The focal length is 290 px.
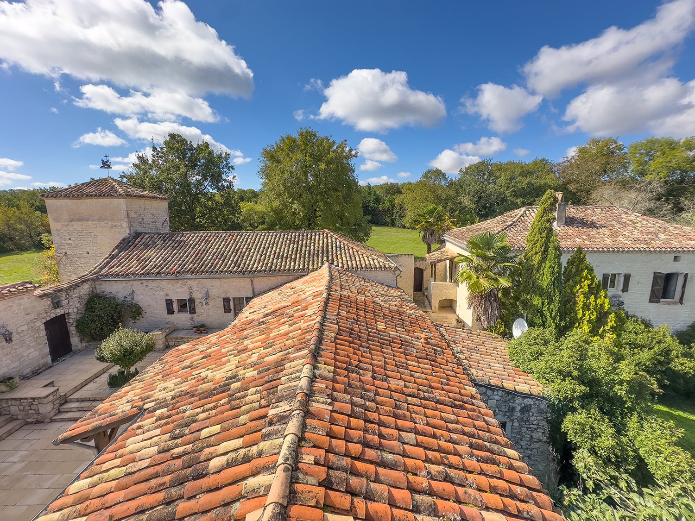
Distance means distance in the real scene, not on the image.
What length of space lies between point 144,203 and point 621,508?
2262 cm

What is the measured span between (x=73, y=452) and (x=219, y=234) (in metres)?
11.0

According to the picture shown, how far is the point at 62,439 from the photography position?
4754mm

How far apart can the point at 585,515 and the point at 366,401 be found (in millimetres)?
4237

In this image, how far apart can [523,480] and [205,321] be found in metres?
14.8

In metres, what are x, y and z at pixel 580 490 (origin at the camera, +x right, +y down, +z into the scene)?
(5.37, 5.30, 6.65)

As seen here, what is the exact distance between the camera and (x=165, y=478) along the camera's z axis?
9.83 feet

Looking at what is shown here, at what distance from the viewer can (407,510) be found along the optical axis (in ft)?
8.86

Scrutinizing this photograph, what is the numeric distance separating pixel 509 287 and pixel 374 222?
171 feet

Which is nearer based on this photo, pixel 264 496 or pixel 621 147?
pixel 264 496

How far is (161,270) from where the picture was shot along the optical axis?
14.0 metres

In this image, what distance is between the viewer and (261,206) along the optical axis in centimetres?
2827

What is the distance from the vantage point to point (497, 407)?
7.45 m

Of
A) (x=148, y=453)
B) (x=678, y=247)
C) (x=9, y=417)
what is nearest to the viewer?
(x=148, y=453)

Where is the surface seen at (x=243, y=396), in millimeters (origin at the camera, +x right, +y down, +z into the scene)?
(-1526, 1992, 4230)

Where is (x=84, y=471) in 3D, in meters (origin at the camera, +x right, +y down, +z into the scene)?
(-3.09, 2.47, 3.38)

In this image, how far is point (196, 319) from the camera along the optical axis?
14.8 meters

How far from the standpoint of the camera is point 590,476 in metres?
6.21

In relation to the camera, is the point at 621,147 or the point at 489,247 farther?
the point at 621,147

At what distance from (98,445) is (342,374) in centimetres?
561

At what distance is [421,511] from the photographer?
273cm

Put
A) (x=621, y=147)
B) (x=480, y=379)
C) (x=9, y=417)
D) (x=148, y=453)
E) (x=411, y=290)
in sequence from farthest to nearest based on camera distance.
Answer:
(x=621, y=147) > (x=411, y=290) > (x=9, y=417) > (x=480, y=379) > (x=148, y=453)

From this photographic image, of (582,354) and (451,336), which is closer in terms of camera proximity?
(582,354)
